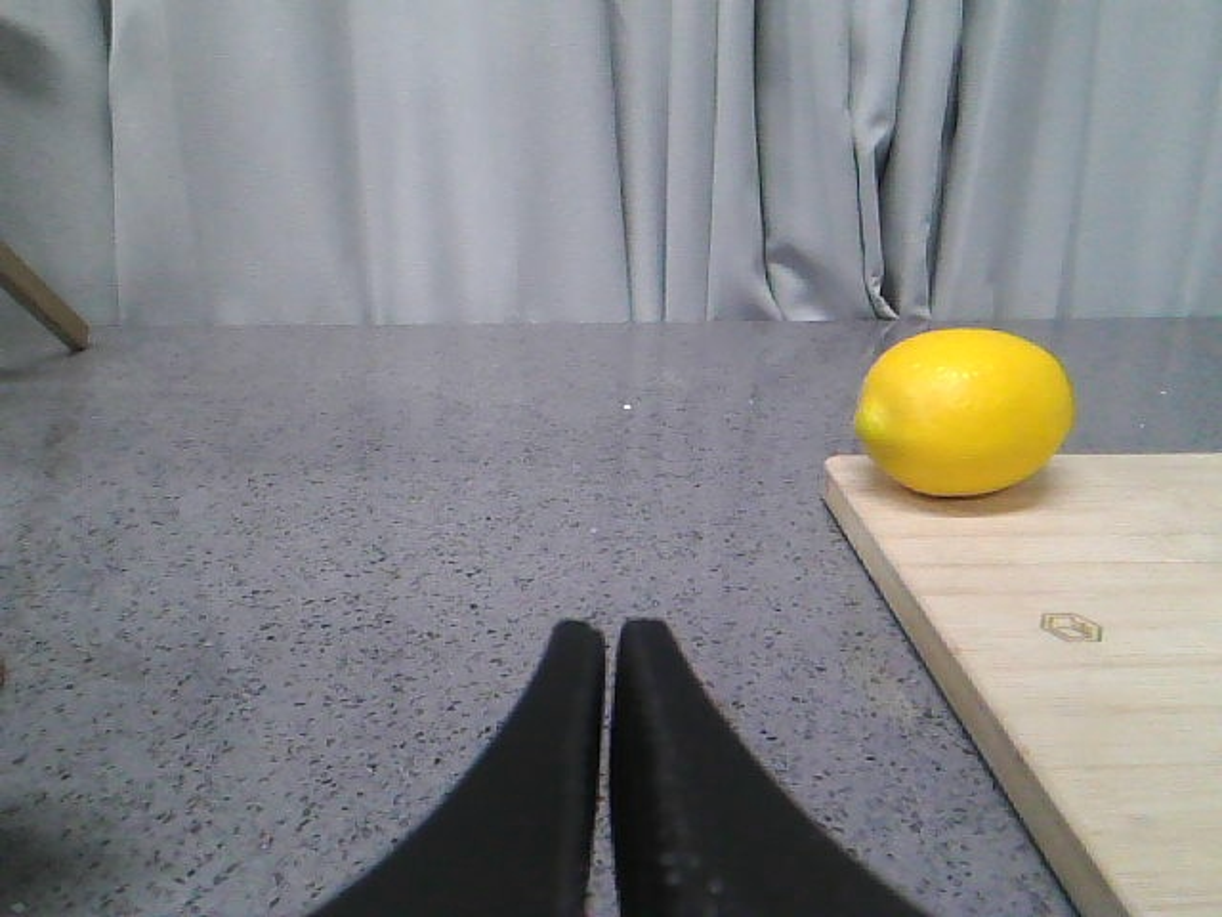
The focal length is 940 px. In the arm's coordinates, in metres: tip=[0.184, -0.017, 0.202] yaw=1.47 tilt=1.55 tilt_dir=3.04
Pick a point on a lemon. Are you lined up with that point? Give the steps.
Lemon: at (965, 409)
Spot straight below the gripper: below the image
Error right in the image: about 0.131 m
Error up in the image: about 0.219 m
Image right, in the arm's axes = (cos(yaw), sin(yaw)) = (cos(1.47), sin(1.47)) = (0.101, 0.995)
Image up, in the arm's axes = (-sin(yaw), cos(yaw)) = (-0.995, 0.101)
Move = error right * image right + error up * image up = 0.131 * (0.101, 0.995) + 0.219 * (-0.995, 0.101) = (-0.205, 0.152) m
Goal = tip + move = (0.184, -0.017) + (-0.205, 0.152) = (-0.021, 0.135) m
Length of the move = sqrt((-0.205)^2 + 0.152^2) = 0.255 m
Lined up (within 0.02 m)? 0.255 >= 0.02, so no
